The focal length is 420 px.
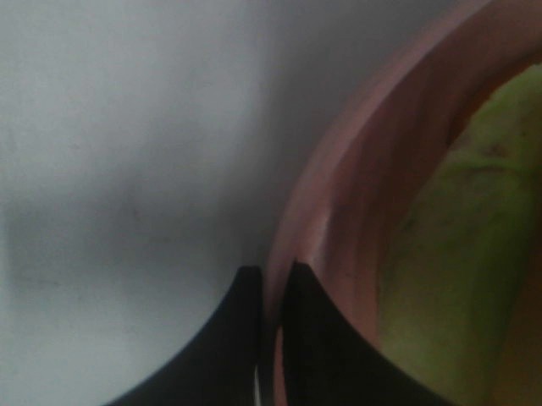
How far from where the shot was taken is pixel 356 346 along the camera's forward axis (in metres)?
0.077

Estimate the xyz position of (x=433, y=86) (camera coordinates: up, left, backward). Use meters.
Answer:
(0.026, -0.042, -0.110)

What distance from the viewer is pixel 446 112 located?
4.42 inches

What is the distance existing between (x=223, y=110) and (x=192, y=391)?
0.241 ft

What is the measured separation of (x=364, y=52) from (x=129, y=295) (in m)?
0.098

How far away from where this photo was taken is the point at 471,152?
0.111 meters

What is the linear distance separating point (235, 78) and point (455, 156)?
62 millimetres

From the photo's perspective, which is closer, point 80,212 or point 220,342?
point 220,342

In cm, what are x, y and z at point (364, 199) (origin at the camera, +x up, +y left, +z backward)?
(-0.3, -2.6, -11.7)

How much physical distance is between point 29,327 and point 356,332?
3.77 inches

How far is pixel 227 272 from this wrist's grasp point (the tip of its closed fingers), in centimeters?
1.8

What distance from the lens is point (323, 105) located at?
4.75 inches

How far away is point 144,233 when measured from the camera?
4.78 inches

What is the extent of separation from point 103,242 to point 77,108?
0.037m

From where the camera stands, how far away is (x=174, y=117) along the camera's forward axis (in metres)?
0.113

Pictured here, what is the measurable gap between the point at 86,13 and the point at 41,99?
2.4cm

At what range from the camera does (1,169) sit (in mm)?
109

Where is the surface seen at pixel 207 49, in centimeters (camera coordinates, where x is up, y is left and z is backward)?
(3.6, 1.6, -11.0)

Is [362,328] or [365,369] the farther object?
[362,328]

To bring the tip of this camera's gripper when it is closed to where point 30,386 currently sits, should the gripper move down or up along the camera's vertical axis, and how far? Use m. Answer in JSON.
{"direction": "down", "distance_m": 0.029}

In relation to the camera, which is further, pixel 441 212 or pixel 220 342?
pixel 441 212

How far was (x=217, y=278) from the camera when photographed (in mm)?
130

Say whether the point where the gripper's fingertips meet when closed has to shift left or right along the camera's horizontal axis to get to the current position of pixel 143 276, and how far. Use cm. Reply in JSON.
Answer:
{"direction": "left", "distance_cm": 3.8}

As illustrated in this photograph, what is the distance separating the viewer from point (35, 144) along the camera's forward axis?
0.108 meters

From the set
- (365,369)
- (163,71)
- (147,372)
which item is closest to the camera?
(365,369)

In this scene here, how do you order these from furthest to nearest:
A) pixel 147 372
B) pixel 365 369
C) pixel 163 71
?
pixel 147 372
pixel 163 71
pixel 365 369

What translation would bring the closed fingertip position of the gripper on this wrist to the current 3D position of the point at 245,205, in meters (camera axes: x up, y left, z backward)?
(0.026, 0.008, -0.004)
